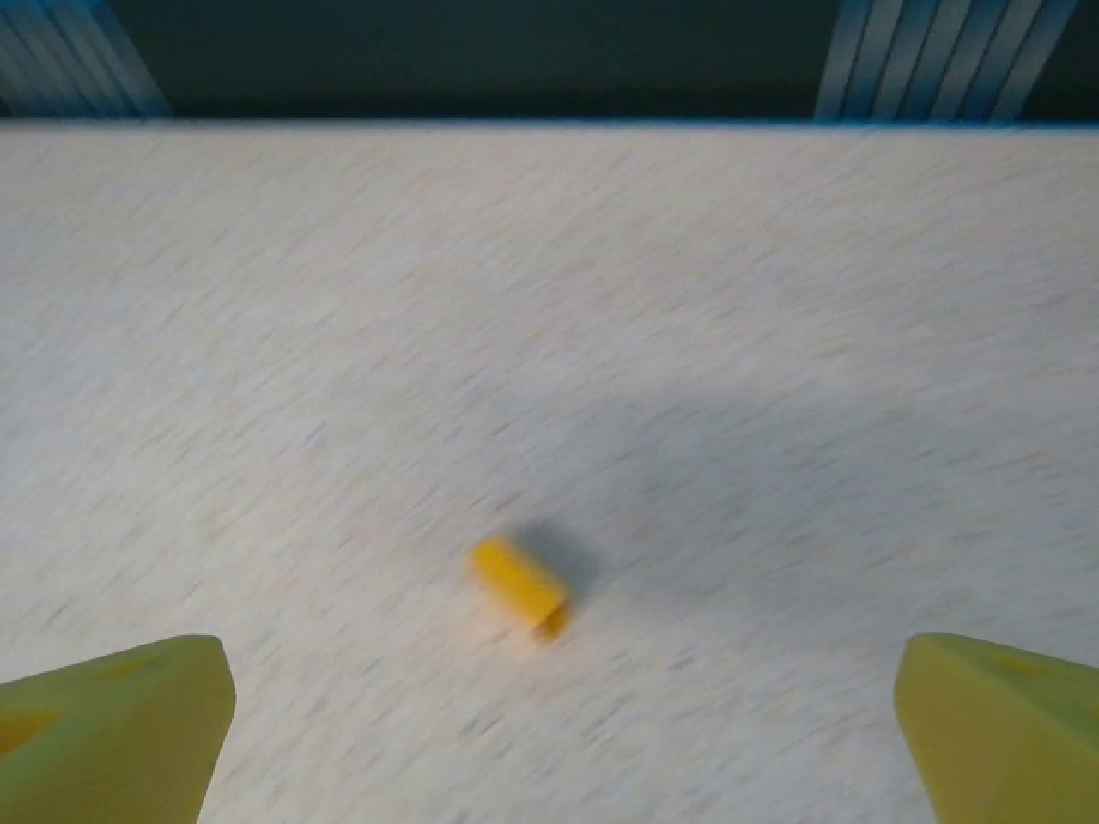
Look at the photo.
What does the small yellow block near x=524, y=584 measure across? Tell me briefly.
Around 1.9cm, I'd say.
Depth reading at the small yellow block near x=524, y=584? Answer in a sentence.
I'd say 25.3cm.
